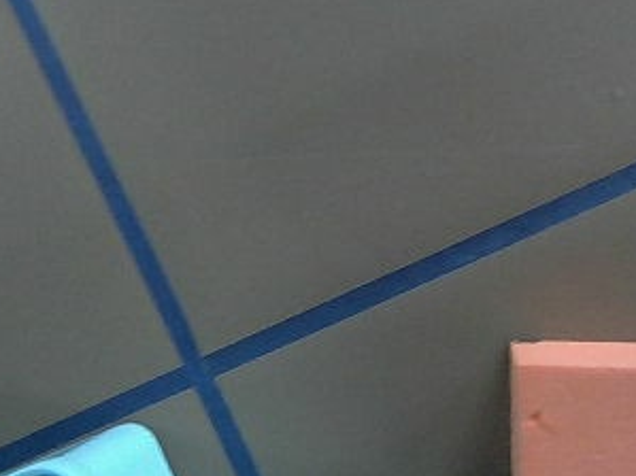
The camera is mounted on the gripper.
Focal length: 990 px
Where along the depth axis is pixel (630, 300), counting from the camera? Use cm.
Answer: 39.8 centimeters.
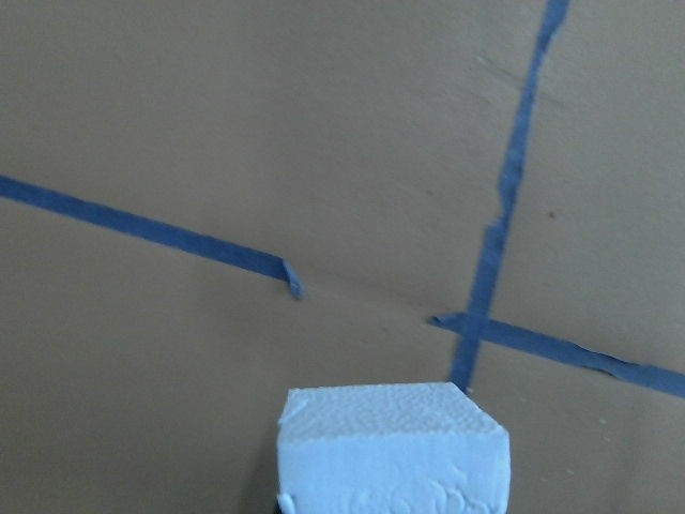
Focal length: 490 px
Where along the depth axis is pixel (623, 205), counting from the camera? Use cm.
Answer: 22.2 centimeters.
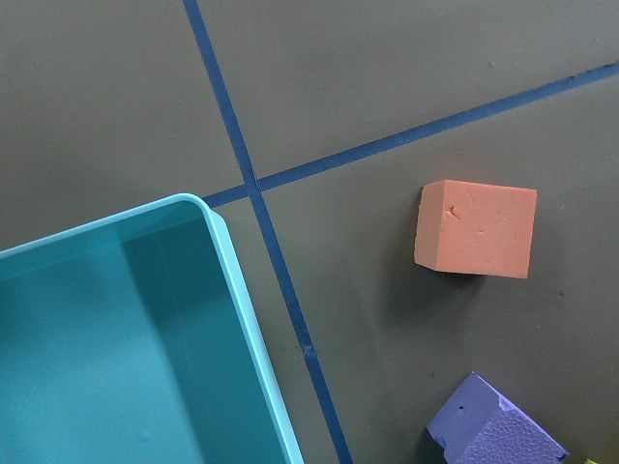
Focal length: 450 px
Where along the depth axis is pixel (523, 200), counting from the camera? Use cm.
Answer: 29.8 centimeters.
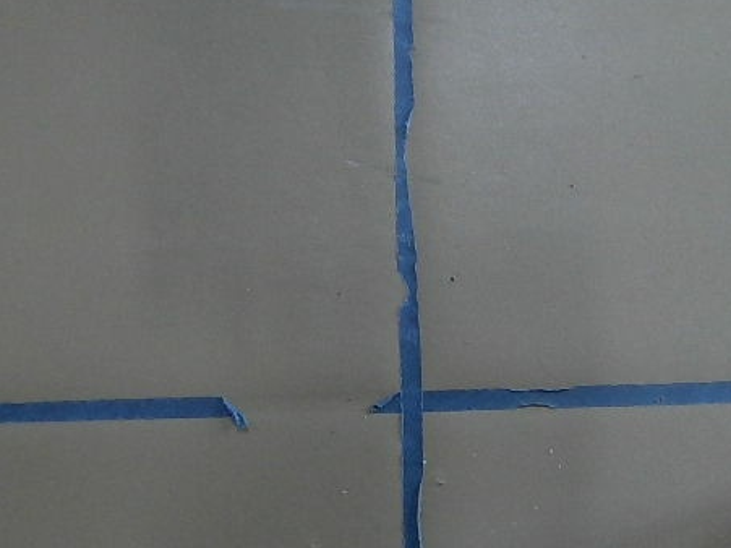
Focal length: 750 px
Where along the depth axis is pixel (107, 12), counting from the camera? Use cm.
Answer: 40.2 centimeters.
